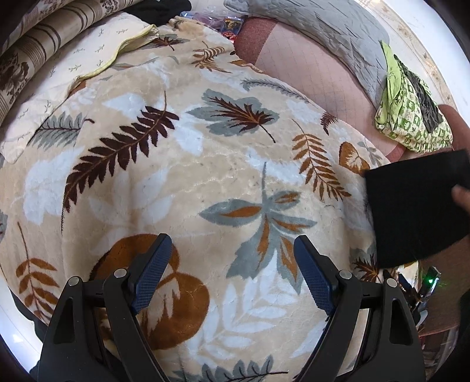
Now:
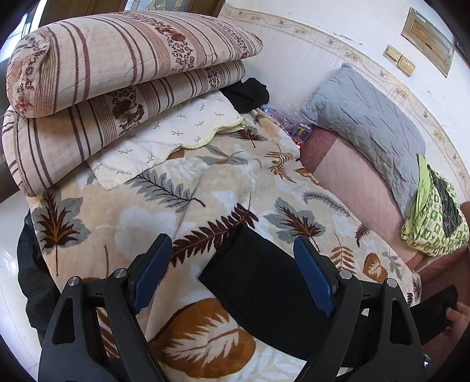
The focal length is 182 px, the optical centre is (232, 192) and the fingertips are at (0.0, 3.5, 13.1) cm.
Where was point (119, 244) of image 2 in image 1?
[27, 213]
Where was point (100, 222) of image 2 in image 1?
[11, 199]
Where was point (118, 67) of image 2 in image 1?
out of view
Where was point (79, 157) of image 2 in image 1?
out of view
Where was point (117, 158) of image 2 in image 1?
[17, 126]
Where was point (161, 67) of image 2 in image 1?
out of view
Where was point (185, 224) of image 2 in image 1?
[74, 153]
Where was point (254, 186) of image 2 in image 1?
[168, 82]
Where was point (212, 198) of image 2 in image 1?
[103, 109]
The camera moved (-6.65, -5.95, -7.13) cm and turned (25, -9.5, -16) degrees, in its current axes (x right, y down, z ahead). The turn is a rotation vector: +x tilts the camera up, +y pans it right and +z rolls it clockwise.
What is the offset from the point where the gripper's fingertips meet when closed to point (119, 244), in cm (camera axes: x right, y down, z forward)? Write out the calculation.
Match in image 1: (27, 213)
Lens distortion: too large to triangulate
Depth: about 20.2 cm
Right of the camera: about -15.2 cm
Down from the camera: about 7.0 cm
From the fingertips = (right, down, depth) - fingertips = (-15.2, 7.0, 20.2) - (0.0, 3.5, 13.1) = (-15.2, 3.5, 7.1) cm
Would the fingertips close on that exact spot? no
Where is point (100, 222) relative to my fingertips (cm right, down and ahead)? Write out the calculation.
Match in image 1: (11, 199)
Lens distortion: too large to triangulate
Depth: about 20.8 cm
Right of the camera: about -19.0 cm
Down from the camera: about 4.2 cm
From the fingertips = (right, down, depth) - fingertips = (-19.0, 4.2, 20.8) - (0.0, 3.5, 13.1) = (-19.0, 0.7, 7.7) cm
Would the fingertips close on that exact spot? no
